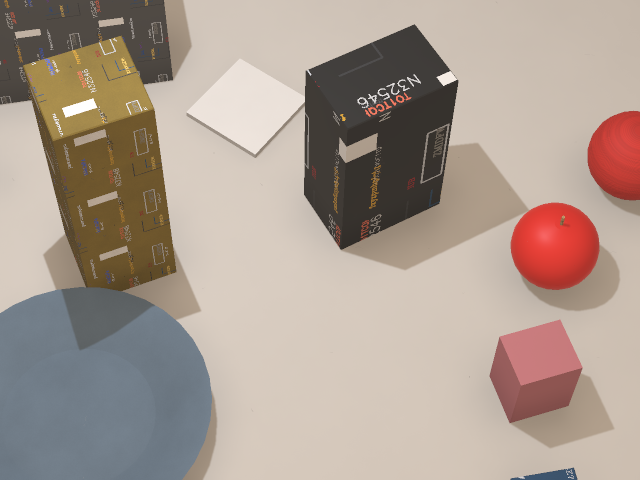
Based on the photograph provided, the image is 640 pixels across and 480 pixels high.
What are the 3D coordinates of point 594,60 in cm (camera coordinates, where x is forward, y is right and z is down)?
(126.3, 24.5, -16.0)

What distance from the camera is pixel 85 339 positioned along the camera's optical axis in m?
1.097

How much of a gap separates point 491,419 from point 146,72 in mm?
426

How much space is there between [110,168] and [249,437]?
9.08 inches

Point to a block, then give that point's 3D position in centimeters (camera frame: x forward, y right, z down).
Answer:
[535,371], at (102.5, 15.6, 9.5)

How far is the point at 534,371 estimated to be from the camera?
1.025m

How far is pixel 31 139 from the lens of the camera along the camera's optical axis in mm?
1207

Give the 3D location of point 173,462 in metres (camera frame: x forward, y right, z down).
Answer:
(1.032, -0.107, 0.162)

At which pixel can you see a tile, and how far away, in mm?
[247,107], 1222 mm

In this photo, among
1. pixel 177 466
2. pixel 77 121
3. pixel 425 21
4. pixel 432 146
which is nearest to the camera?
pixel 77 121

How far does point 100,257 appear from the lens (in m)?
1.077

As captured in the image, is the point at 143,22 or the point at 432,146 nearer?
the point at 432,146

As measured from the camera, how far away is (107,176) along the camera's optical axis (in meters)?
0.997

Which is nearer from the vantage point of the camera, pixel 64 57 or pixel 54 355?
pixel 64 57

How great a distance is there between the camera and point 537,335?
1040mm

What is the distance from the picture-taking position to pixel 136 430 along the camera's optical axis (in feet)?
3.477

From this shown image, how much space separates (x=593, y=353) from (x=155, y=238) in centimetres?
35.2

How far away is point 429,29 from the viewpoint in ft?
4.199
